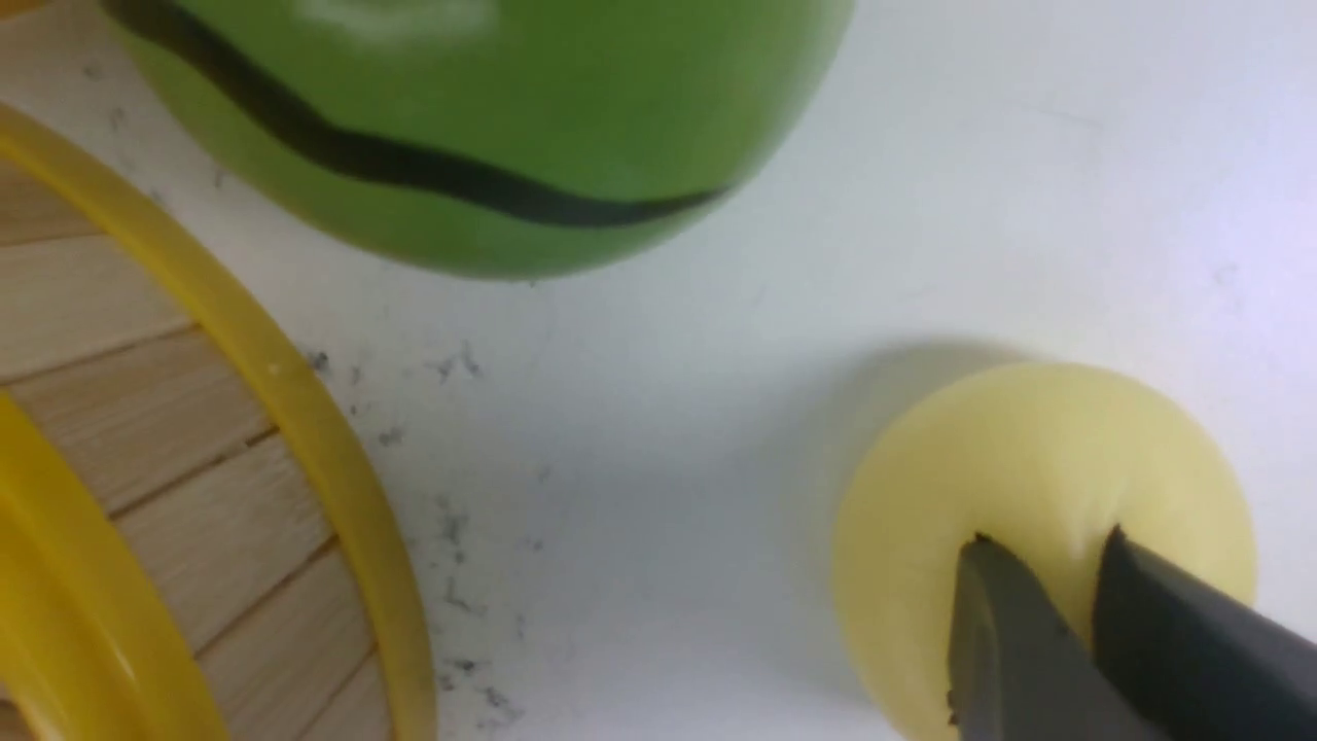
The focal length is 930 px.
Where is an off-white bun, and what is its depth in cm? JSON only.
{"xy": [1044, 454], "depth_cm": 11.6}
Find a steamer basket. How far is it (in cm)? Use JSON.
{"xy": [212, 619], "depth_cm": 11.1}
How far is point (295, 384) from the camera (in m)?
0.14
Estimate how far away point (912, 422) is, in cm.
13.2
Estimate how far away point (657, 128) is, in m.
0.08
